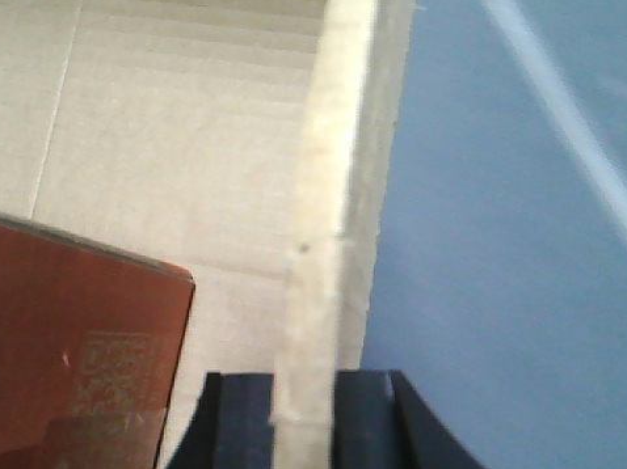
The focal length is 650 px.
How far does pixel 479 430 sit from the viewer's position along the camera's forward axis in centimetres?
52.1

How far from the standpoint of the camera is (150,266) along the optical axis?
23.6 cm

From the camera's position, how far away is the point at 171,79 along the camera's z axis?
29.7cm

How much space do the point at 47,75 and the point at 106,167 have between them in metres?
0.06

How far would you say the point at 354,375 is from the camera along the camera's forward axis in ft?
0.34

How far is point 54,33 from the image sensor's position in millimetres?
306

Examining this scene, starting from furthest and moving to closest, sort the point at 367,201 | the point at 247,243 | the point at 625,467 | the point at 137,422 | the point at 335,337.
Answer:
1. the point at 625,467
2. the point at 247,243
3. the point at 137,422
4. the point at 367,201
5. the point at 335,337

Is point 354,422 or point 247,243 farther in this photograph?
point 247,243

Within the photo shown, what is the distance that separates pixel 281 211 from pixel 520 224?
0.39m

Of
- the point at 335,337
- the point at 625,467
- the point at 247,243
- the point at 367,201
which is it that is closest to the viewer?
the point at 335,337

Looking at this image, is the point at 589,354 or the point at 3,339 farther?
the point at 589,354

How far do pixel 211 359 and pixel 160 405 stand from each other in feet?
0.09

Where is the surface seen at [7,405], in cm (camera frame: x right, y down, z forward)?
(-7.9, 4.4, 16.7)

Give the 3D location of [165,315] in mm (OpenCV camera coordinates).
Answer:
(-57, 31, 251)

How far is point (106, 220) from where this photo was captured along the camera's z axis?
0.29 metres

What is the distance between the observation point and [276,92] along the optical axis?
0.972ft

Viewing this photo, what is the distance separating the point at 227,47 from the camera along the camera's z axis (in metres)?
0.30

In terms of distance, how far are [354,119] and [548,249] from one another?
1.847 feet

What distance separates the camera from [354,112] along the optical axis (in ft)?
0.30

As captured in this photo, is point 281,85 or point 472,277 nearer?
point 281,85

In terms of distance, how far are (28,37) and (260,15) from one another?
11.0cm

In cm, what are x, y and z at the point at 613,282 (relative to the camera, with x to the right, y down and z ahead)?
(27.0, 4.3, 59.3)

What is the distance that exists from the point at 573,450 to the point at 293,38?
40.1 centimetres
